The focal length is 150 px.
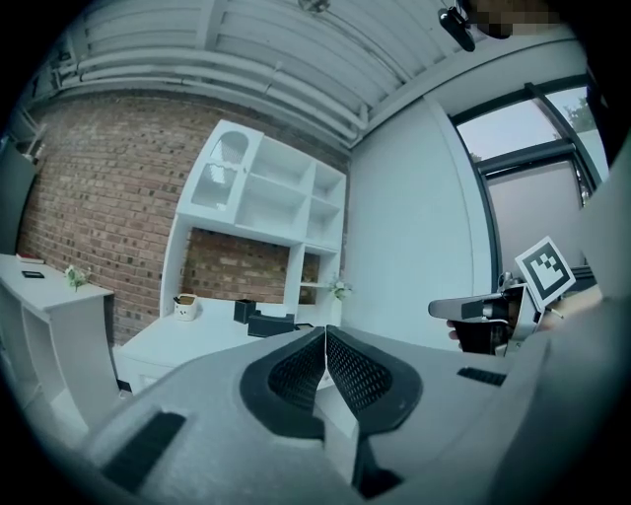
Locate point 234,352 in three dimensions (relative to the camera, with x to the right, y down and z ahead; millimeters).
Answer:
(-47, 55, 67)

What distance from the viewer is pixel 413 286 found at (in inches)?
32.79

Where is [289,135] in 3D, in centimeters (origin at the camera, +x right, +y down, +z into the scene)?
(-27.9, -114.5, 121.8)

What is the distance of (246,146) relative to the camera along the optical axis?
0.715m

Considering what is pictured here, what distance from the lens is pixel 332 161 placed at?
1.476m

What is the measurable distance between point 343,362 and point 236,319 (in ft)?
2.755

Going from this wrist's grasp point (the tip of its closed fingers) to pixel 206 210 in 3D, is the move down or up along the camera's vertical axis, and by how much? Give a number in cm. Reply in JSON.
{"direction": "up", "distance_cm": 25.7}

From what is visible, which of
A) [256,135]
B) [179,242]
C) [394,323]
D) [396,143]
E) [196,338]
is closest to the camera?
[196,338]

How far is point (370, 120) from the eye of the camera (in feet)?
4.008

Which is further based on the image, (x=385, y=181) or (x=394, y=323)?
(x=385, y=181)

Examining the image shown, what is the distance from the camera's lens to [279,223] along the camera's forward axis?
1058 mm

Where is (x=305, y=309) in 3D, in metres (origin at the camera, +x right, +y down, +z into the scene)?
(-0.097, 0.423, 1.076)

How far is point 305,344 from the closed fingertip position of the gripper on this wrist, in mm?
33

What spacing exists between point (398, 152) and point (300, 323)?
154.0 centimetres

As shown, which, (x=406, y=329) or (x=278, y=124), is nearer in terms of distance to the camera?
(x=406, y=329)

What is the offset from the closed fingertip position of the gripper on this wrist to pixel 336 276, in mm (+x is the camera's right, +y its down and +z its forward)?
(104, 90, 776)

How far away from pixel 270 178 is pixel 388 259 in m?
1.058

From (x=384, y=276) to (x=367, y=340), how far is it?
1062mm

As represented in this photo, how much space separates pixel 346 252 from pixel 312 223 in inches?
18.36

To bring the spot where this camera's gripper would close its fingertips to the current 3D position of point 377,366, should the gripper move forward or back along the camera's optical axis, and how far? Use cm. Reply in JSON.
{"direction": "back", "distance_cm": 5.2}

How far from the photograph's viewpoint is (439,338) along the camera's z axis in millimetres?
623

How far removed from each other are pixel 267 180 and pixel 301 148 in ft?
2.546

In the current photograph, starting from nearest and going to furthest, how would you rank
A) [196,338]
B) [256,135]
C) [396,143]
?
[196,338], [256,135], [396,143]

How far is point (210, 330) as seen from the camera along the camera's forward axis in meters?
0.555

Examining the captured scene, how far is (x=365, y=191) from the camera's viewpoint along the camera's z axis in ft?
4.427

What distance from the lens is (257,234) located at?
0.813 meters

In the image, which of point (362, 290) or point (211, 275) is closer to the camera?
point (211, 275)
